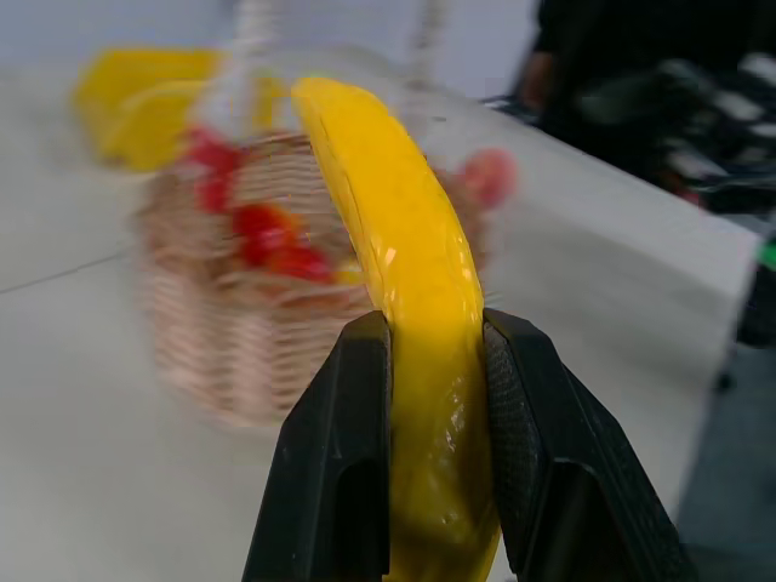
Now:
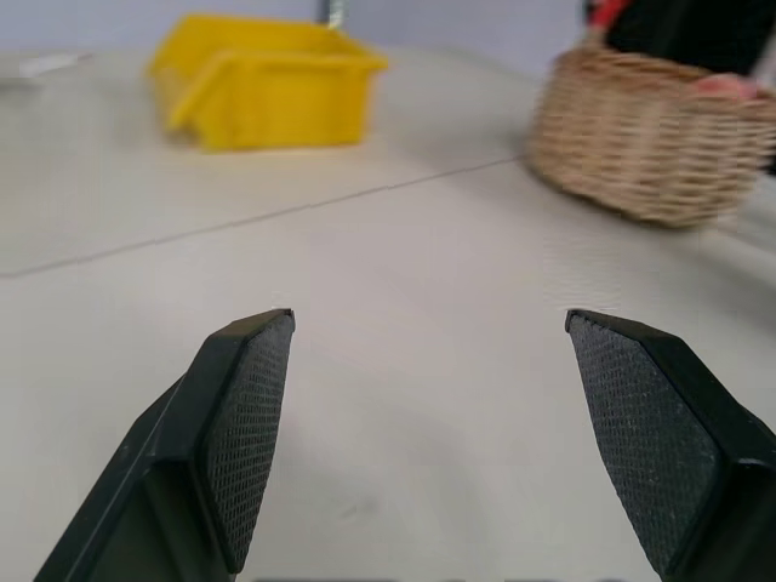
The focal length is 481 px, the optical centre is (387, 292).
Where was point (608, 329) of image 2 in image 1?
on the gripper
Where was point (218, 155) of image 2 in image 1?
[148, 179]
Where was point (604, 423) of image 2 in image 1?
on the gripper
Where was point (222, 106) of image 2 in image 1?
[147, 136]
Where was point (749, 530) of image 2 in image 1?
on the gripper
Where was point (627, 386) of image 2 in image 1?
on the gripper
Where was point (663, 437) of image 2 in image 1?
on the gripper
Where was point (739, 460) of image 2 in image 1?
on the gripper
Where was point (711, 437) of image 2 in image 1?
on the gripper
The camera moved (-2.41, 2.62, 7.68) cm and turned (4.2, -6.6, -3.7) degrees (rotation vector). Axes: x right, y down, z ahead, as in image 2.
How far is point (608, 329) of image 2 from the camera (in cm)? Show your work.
In image 1: it moves with the camera, so can't triangulate
Depth ≈ 8.8 cm
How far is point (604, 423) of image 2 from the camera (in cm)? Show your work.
In image 1: it moves with the camera, so can't triangulate
Depth ≈ 8.8 cm
